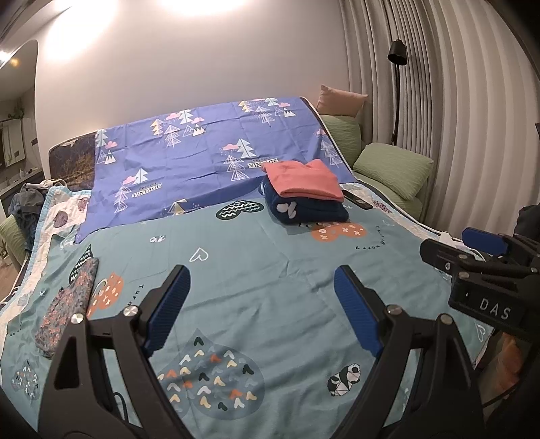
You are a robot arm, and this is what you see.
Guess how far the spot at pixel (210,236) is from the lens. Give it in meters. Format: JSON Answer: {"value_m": 0.488}
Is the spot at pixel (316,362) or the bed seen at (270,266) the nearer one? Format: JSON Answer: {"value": "spot at pixel (316,362)"}
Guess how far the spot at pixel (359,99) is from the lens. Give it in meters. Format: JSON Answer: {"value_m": 1.257}
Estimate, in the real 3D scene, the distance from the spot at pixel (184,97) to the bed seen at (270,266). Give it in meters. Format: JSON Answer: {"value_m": 1.273}
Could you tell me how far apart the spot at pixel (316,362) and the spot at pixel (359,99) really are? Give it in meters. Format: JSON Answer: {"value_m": 1.623}
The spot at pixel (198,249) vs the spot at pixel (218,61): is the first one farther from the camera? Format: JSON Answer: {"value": false}
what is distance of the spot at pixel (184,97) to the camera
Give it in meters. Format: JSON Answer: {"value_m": 1.154}
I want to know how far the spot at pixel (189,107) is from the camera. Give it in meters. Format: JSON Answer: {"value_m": 1.191}
